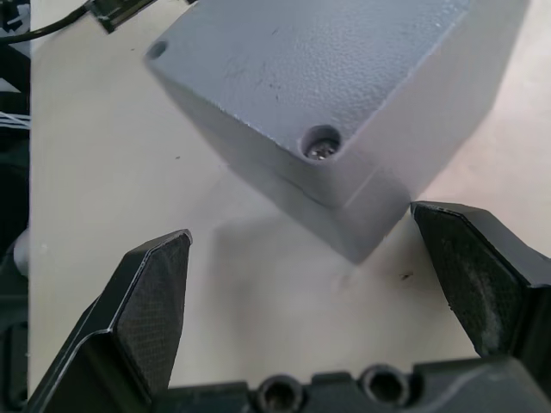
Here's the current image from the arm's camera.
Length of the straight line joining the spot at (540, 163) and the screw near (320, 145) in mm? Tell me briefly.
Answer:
I get 87 mm.
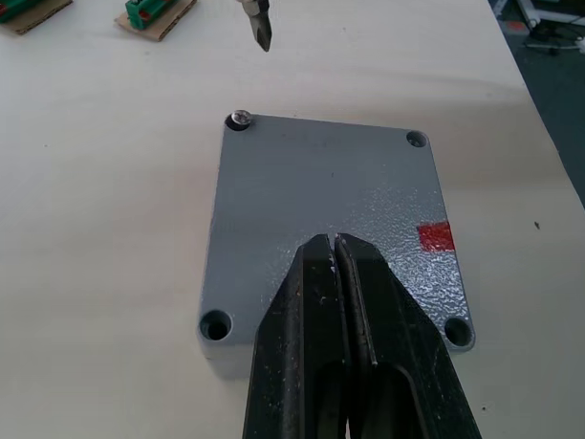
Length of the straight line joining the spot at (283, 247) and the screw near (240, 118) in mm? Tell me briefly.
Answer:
I get 47 mm.
